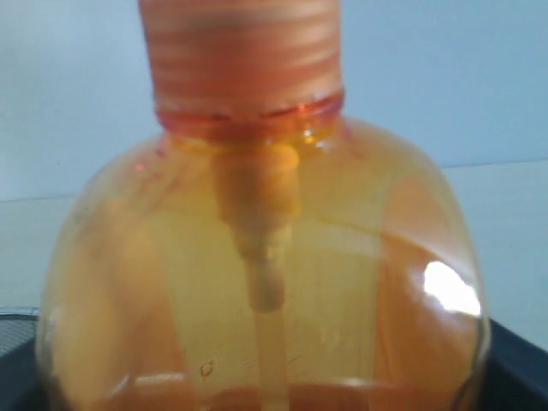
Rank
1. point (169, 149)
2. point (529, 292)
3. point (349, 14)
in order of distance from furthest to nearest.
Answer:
point (169, 149) → point (349, 14) → point (529, 292)

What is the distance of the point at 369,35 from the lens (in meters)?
0.443

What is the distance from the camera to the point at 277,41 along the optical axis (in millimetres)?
529

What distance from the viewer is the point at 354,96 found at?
18.77 inches

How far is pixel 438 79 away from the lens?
46.2 cm

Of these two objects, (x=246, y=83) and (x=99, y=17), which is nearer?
(x=99, y=17)

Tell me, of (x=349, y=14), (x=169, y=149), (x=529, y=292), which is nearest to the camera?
(x=529, y=292)

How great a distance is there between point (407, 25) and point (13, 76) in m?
0.427

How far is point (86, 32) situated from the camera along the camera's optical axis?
1.463 feet

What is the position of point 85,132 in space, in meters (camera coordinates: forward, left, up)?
(0.500, 0.220, 0.066)

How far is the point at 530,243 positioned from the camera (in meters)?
0.366

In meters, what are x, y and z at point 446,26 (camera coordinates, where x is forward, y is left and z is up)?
(0.435, -0.178, 0.165)

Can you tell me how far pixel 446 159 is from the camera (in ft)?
1.663

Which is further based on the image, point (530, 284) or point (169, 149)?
point (169, 149)

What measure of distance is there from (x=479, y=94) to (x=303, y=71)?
0.683 ft

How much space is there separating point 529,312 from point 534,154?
0.885ft

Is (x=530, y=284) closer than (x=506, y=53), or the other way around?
(x=530, y=284)

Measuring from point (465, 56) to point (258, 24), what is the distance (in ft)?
0.786

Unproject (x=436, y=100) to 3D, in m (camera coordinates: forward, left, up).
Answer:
(0.474, -0.183, 0.098)

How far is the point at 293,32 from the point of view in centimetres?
52.6

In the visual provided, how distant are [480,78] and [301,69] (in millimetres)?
208

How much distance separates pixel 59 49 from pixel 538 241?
0.504 metres

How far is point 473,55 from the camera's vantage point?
0.449 metres
